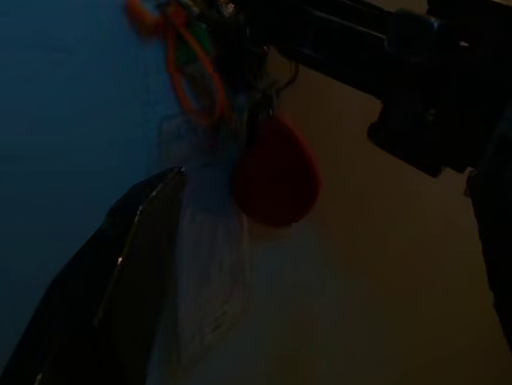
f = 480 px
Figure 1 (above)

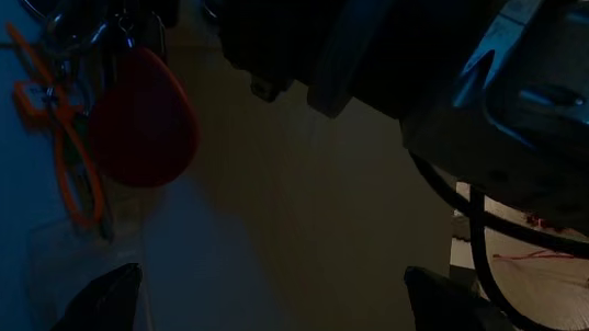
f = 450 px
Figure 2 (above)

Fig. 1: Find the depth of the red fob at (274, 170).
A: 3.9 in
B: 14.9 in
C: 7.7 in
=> C: 7.7 in
